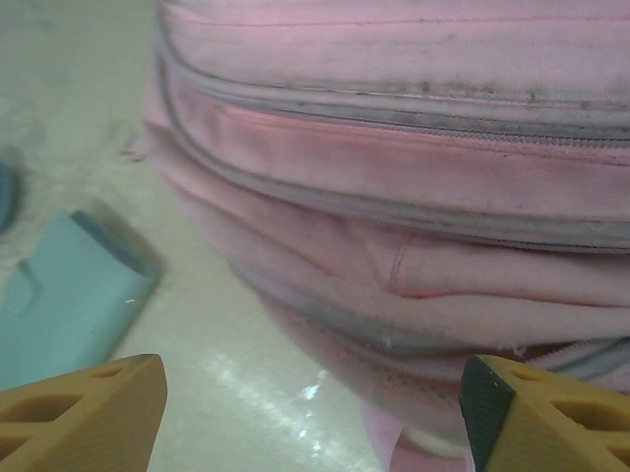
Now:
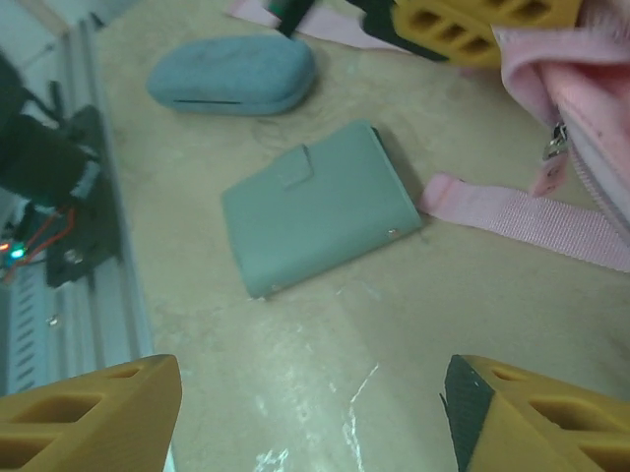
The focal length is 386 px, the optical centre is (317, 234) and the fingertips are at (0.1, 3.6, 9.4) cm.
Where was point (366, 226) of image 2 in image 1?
[107, 311]
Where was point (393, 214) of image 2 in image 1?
[126, 286]
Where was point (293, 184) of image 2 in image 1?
[25, 307]
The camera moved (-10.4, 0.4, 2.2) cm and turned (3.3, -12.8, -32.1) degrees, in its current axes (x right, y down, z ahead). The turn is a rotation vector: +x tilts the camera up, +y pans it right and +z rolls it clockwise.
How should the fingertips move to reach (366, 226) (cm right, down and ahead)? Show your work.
Same point in image 1: (107, 311)
Lens distortion: small
Without the rotation = (107, 311) rotated by (-3.3, 12.8, 32.1) degrees = (190, 234)
Parallax in x = 190 − 366 = -176 px
Pixels from centre = 190 − 317 = -127 px
Depth = (focal length × move right − pixels from centre × move ahead) / parallax = (386 × (-10.4) − (-127) × 2.2) / (-176) = (-4014.4 − (-279.4)) / (-176) = -3735 / (-176) = 21.2 cm
Right of the camera = (x − centre x) × depth / focal length = (366 − 317) × 21.2 / 386 = 2.7 cm
Down from the camera = (y − centre y) × depth / focal length = (226 − 234) × 21.2 / 386 = -0.4 cm
From the fingertips = (right, down, depth) − fingertips = (2.7, -0.4, 21.2) − (0.1, 3.6, 9.4) = (2.6, -4.0, 11.8) cm
If I closed now, would that point be between the fingertips? no
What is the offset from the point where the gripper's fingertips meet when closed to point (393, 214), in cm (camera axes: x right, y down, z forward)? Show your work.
Same point in image 1: (126, 286)
Lens distortion: small
Without the rotation = (126, 286) rotated by (-3.3, 12.8, 32.1) degrees = (216, 224)
Parallax in x = 216 − 393 = -177 px
Pixels from centre = 216 − 317 = -101 px
Depth = (focal length × move right − pixels from centre × move ahead) / parallax = (386 × (-10.4) − (-101) × 2.2) / (-177) = (-4014.4 − (-222.2)) / (-177) = -3792.2 / (-177) = 21.4 cm
Right of the camera = (x − centre x) × depth / focal length = (393 − 317) × 21.4 / 386 = 4.2 cm
Down from the camera = (y − centre y) × depth / focal length = (214 − 234) × 21.4 / 386 = -1.1 cm
From the fingertips = (right, down, depth) − fingertips = (4.2, -1.1, 21.4) − (0.1, 3.6, 9.4) = (4.1, -4.7, 12.0) cm
If I closed now, would that point be between the fingertips? no
